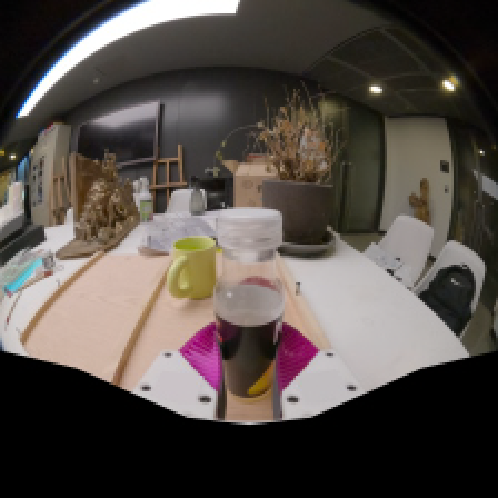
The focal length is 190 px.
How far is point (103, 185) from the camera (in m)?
0.608
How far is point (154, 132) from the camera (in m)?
1.956
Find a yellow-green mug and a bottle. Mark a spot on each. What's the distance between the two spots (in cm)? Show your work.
Yellow-green mug: at (192, 272), depth ≈ 31.6 cm
Bottle: at (250, 292), depth ≈ 10.1 cm
Offset in the image plane ≈ 9.9 cm
Depth offset = 31.6 − 10.1 = 21.5 cm
Straight-line distance = √(offset in the image plane² + depth offset²) = √(9.9² + 21.5²) = 23.7 cm
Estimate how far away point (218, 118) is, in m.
2.136
